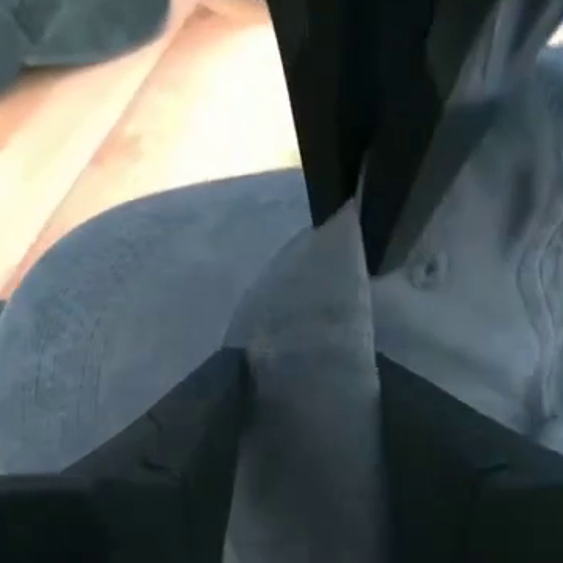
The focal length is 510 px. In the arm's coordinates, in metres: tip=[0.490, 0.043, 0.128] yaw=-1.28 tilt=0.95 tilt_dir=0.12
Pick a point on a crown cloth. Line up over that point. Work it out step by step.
Crown cloth: at (308, 297)
Where the gripper would land: (304, 370)
Offset right in the picture ≈ -0.007 m
Offset up in the picture ≈ 0.005 m
Picture right, in the arm's axes = (cos(yaw), sin(yaw)) = (cos(-1.28), sin(-1.28)) = (0.287, -0.958)
Picture up, in the arm's axes = (-sin(yaw), cos(yaw)) = (0.958, 0.287)
Move = offset right · picture right + offset up · picture up = -0.007 · (0.287, -0.958) + 0.005 · (0.958, 0.287) = (0.003, 0.008) m
New position = tip + move = (0.490, 0.043) + (0.003, 0.008) = (0.493, 0.051) m
Length of the move = √(0.003² + 0.008²) = 0.009 m
Lined up before the move (within 0.02 m)? 0.009 < 0.02, so yes
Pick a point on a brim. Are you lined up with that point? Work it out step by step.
Brim: at (118, 297)
Where the gripper would land: (304, 370)
Offset right in the picture ≈ -0.042 m
Offset up in the picture ≈ 0.021 m
Picture right, in the arm's axes = (cos(yaw), sin(yaw)) = (cos(-1.28), sin(-1.28)) = (0.287, -0.958)
Picture up, in the arm's axes = (-sin(yaw), cos(yaw)) = (0.958, 0.287)
Move = offset right · picture right + offset up · picture up = -0.042 · (0.287, -0.958) + 0.021 · (0.958, 0.287) = (0.008, 0.046) m
New position = tip + move = (0.490, 0.043) + (0.008, 0.046) = (0.498, 0.089) m
Length of the move = √(0.008² + 0.046²) = 0.047 m
Lined up (within 0.02 m)? 0.047 ≥ 0.02, so no
